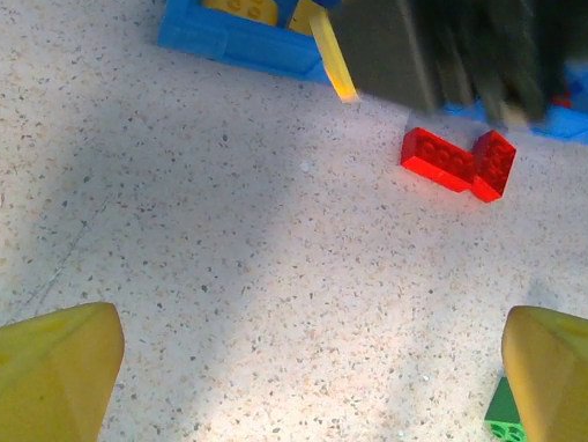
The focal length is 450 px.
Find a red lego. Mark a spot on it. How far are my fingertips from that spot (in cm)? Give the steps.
Where the fingertips would meet: at (311, 329), depth ≈ 9.3 cm
Red lego: at (432, 157), depth ≈ 37.4 cm
Ahead = object depth − fingertip depth = 37.4 − 9.3 = 28.1 cm
Right of the fingertips ≈ 10.5 cm
Down from the fingertips ≈ -3.9 cm
Distance = √(ahead² + right² + down²) = √(28.1² + 10.5² + (-3.9)²) = 30.3 cm
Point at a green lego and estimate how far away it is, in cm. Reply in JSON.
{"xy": [501, 419], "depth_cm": 31.8}
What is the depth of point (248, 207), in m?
0.31
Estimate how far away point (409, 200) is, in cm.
37.5
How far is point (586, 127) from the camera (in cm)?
44.7
